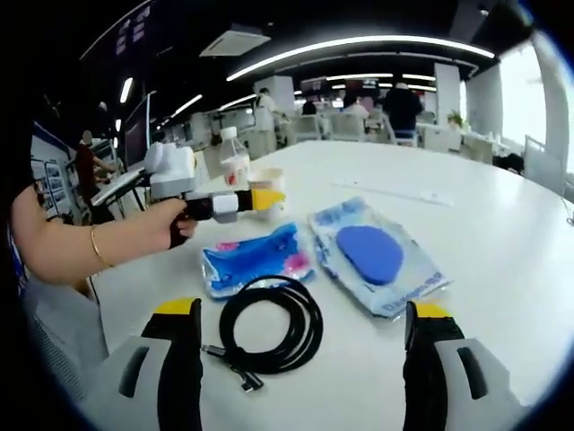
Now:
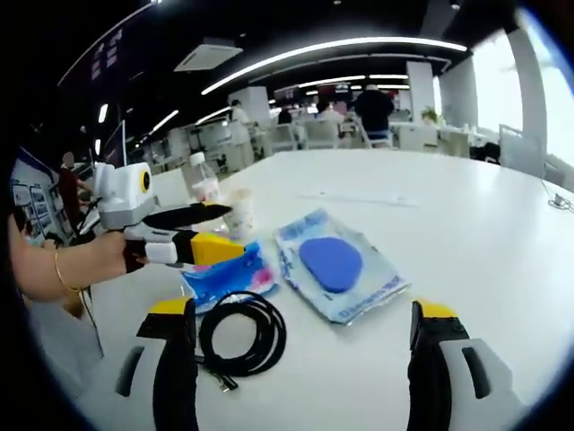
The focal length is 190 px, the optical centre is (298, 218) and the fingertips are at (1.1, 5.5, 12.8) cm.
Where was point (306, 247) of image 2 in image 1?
[343, 234]
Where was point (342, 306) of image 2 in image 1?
[385, 299]
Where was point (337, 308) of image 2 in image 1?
[380, 301]
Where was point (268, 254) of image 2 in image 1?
[303, 238]
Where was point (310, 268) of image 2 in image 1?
[349, 257]
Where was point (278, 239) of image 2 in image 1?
[313, 224]
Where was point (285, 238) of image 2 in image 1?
[321, 223]
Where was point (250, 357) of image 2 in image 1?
[280, 353]
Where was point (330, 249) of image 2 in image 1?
[369, 238]
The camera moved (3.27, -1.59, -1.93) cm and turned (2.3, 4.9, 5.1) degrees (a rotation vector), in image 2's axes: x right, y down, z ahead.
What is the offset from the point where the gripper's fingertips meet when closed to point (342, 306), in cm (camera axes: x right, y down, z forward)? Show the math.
Match in image 1: (385, 299)
Lens distortion: too large to triangulate
Depth ≈ 19.3 cm
Right of the camera ≈ 4.9 cm
Down from the camera ≈ 9.9 cm
From the fingertips = (right, down, depth) - fingertips = (4.9, 9.9, 19.3) - (1.1, 5.5, 12.8) = (3.8, 4.4, 6.5) cm
Between the fingers? no
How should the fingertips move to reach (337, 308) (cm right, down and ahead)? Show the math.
Match in image 1: (380, 301)
Lens distortion: too large to triangulate
Depth ≈ 19.2 cm
Right of the camera ≈ 4.4 cm
Down from the camera ≈ 10.0 cm
From the fingertips = (right, down, depth) - fingertips = (4.4, 10.0, 19.2) - (1.1, 5.5, 12.8) = (3.3, 4.5, 6.4) cm
Between the fingers? no
